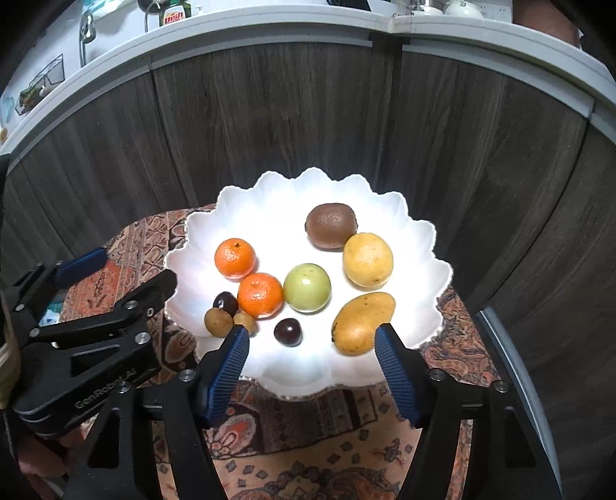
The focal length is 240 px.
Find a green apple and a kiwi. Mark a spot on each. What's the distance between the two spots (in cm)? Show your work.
Green apple: at (307, 287), depth ≈ 21.6 cm
Kiwi: at (331, 226), depth ≈ 26.6 cm
Gap across the image ≈ 6.9 cm
Depth gap = 26.6 - 21.6 = 5.0 cm
Straight-line distance = √(gap across the image² + depth gap²) = √(6.9² + 5.0²) = 8.5 cm
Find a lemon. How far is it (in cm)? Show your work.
Location: (368, 260)
Edge pixels: (342, 261), (393, 261)
Apparent span = 393 - 342 = 51 px
Actual span ≈ 5.2 cm
Distance = focal length · actual span / apparent span = 240 · 5.2 / 51 = 24.5 cm
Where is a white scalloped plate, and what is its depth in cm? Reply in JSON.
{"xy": [404, 215], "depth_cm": 26.5}
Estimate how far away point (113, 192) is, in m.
0.35
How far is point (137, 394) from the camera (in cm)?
6.1
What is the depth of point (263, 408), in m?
0.18
